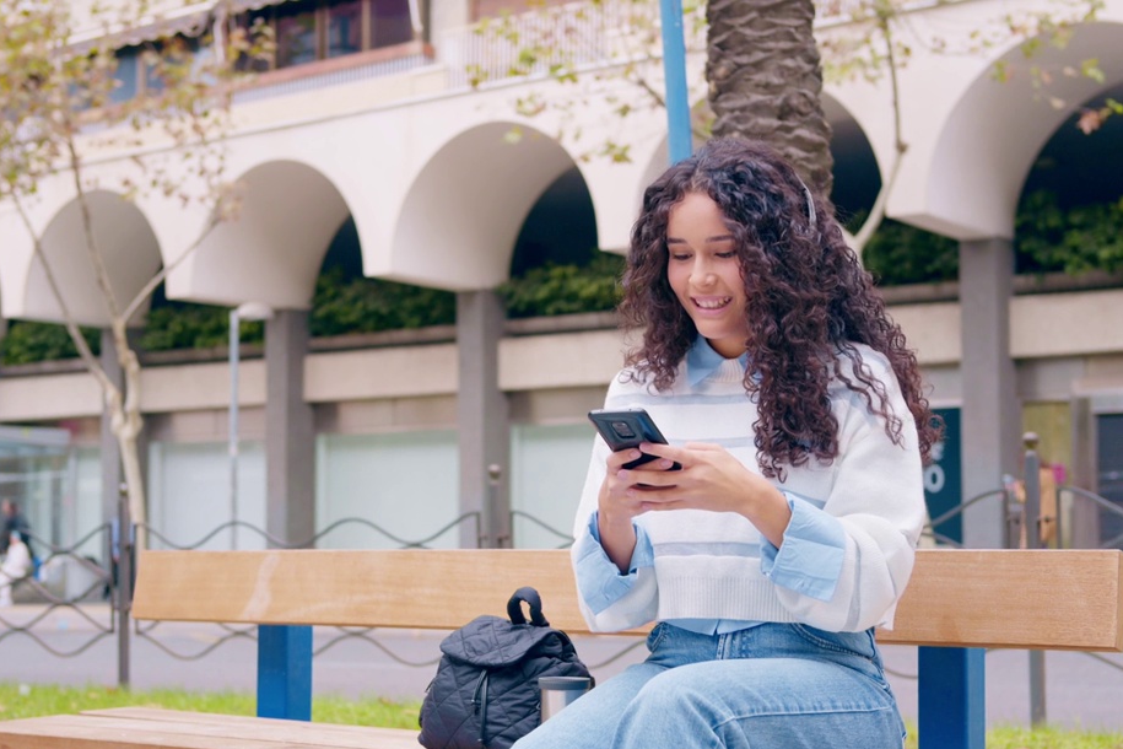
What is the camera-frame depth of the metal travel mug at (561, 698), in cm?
317.8
